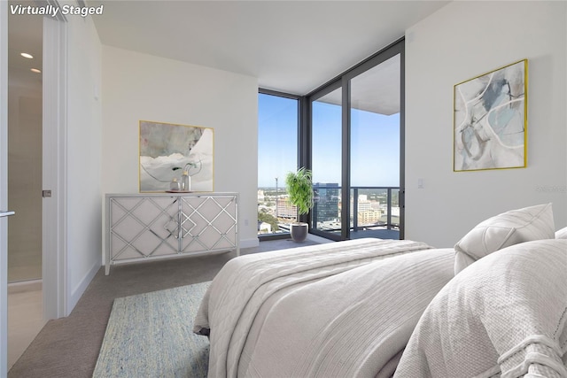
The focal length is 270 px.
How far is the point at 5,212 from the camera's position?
1011 millimetres

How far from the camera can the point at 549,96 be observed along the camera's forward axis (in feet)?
6.10

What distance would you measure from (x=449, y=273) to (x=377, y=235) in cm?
296

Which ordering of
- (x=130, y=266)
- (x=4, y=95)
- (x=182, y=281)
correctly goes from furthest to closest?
(x=130, y=266)
(x=182, y=281)
(x=4, y=95)

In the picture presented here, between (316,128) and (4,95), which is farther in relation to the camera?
(316,128)

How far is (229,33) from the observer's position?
2941mm

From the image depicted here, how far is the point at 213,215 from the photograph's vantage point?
3.18 metres

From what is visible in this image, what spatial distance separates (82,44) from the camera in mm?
2369

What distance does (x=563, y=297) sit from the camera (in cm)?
44

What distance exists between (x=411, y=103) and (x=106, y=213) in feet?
10.9

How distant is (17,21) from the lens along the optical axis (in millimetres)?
2283

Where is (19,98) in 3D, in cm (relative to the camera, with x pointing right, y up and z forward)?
(-265, 91, 269)

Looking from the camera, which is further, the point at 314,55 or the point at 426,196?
the point at 314,55

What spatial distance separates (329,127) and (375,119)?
3.32 ft

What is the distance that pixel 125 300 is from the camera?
215 cm

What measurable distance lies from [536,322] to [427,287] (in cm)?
40

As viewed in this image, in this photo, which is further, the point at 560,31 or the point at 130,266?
the point at 130,266

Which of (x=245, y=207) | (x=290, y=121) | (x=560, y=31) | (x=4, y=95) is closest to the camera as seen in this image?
(x=4, y=95)

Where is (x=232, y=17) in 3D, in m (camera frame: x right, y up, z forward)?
(-0.51, 1.71, 2.67)

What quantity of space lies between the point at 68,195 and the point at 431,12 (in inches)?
139

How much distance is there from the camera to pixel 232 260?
53.4 inches

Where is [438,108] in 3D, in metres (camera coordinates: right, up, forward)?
(1.50, 0.78, 2.60)

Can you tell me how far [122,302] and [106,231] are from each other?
2.83 ft
